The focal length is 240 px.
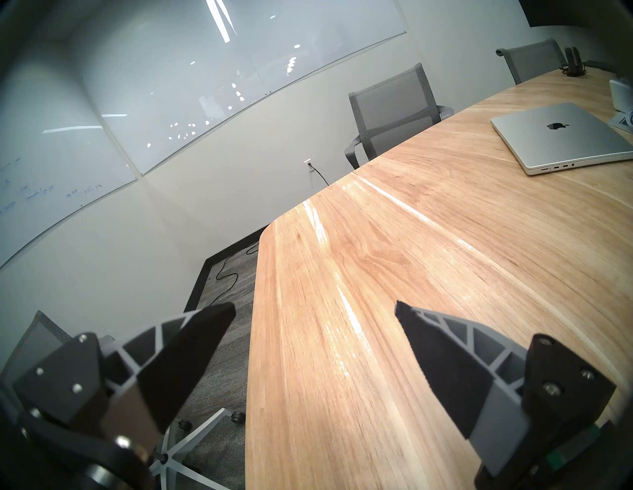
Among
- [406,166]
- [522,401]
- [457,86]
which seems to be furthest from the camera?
[457,86]

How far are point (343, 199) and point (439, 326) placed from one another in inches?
20.15

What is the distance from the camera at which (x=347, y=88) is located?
2.189 metres

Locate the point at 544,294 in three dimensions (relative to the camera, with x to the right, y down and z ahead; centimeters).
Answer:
(20.9, 4.6, 18.5)

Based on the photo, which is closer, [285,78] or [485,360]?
[485,360]

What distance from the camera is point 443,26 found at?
195.0 centimetres

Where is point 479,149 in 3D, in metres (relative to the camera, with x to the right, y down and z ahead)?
(0.338, -0.192, 0.451)

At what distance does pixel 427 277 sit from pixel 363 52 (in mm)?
2587

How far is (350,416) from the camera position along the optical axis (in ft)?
0.624

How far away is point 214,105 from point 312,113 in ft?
3.039

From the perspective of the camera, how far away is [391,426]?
17.0 cm

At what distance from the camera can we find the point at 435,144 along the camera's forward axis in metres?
0.582

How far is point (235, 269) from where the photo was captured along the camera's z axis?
8.140 ft

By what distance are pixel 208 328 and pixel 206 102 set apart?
2578 mm

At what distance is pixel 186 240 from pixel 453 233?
2.776 meters

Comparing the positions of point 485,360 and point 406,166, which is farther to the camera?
point 406,166

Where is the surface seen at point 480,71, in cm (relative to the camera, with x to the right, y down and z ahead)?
(181.1, -188.0, 218.9)

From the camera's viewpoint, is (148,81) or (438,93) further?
(438,93)

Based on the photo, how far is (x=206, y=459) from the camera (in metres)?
0.967

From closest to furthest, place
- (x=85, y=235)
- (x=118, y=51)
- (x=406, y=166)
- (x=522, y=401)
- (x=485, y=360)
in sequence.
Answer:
1. (x=522, y=401)
2. (x=485, y=360)
3. (x=406, y=166)
4. (x=85, y=235)
5. (x=118, y=51)

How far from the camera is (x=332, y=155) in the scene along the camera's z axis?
2.451 metres

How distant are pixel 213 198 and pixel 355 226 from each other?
233.7 centimetres

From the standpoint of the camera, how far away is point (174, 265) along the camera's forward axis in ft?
7.263
